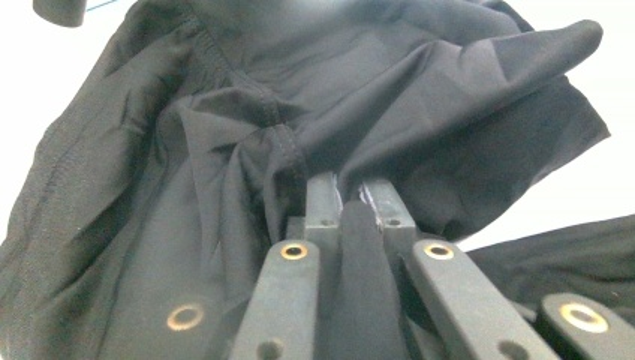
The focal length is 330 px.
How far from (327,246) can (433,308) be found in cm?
2.8

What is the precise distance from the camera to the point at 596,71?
7.02 inches

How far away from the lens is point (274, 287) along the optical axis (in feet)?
0.20

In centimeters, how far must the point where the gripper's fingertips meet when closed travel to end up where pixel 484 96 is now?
6.5

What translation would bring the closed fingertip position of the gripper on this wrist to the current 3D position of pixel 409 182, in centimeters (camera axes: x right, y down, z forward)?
(3.0, -0.5, 2.3)

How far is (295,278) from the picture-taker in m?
0.06

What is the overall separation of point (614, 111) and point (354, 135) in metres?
0.14

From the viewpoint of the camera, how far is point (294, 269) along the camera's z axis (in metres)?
0.07

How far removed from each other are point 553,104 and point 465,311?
108mm

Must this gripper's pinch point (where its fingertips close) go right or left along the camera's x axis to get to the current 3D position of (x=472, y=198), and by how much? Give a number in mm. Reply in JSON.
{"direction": "right", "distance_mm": 56}

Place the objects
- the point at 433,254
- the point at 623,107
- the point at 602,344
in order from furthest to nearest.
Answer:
the point at 623,107 > the point at 433,254 > the point at 602,344

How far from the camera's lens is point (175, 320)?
53mm

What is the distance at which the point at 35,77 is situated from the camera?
0.805ft

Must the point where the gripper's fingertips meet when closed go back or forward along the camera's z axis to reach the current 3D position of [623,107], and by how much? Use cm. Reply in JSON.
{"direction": "forward", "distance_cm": 5.0}

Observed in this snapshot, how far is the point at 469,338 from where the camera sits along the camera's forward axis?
4.9cm

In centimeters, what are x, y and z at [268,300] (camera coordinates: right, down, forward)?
(-0.8, 2.1, 5.7)

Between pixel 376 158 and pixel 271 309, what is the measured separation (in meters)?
0.08

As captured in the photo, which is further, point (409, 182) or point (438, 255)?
point (409, 182)

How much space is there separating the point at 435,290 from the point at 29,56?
0.35m

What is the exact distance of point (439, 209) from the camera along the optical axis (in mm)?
131

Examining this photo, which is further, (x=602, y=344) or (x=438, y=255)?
(x=438, y=255)

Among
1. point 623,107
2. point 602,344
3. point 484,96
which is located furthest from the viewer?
point 623,107

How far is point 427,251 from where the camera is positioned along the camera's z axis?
0.230 ft

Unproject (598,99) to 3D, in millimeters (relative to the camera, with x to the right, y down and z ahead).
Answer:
(146, -41, 167)

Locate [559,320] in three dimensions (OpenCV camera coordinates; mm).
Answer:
(40, 23, 53)

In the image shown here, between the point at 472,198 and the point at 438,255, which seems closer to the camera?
the point at 438,255
